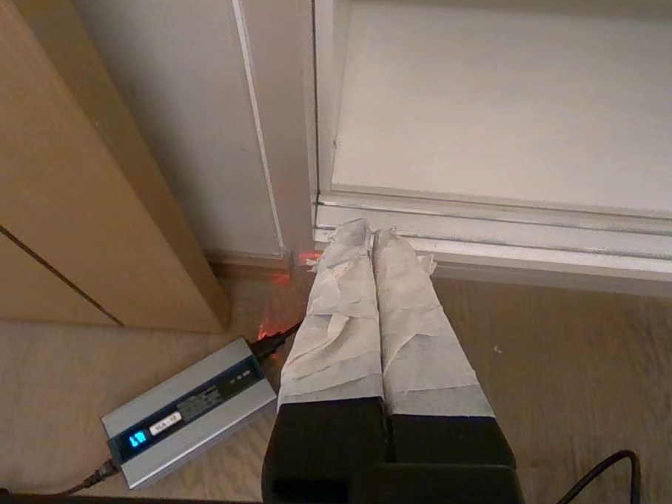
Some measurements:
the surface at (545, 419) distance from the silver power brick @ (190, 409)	49 cm.
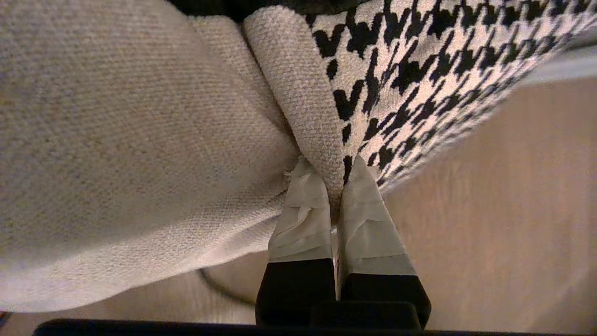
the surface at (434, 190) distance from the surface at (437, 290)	26 cm.
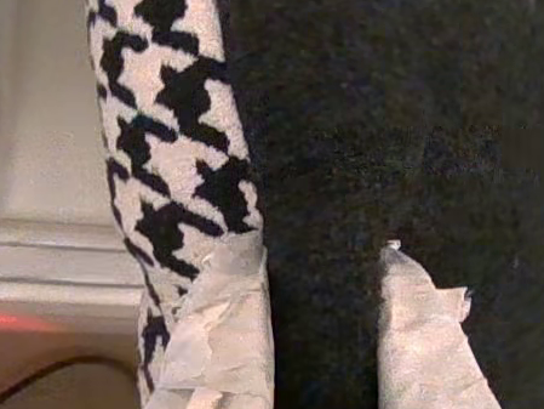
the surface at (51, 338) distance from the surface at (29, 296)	7 cm.
